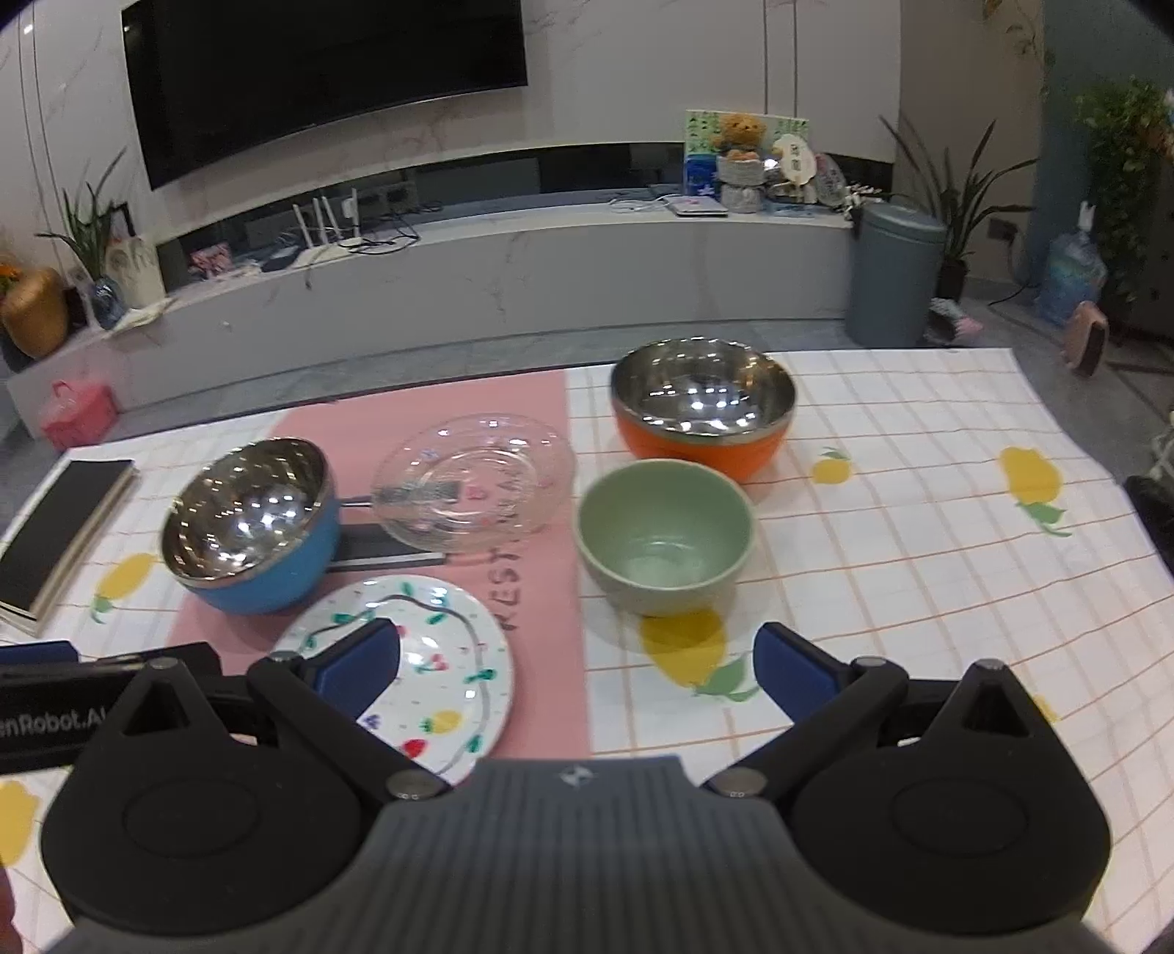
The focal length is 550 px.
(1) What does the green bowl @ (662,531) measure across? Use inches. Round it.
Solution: 4 inches.
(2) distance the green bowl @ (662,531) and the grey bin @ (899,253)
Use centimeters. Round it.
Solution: 131 centimeters.
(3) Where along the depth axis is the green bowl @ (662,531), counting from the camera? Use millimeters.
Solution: 334 millimeters.
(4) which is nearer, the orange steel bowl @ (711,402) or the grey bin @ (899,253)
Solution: The orange steel bowl.
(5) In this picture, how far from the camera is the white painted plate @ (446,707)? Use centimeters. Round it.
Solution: 27 centimeters.
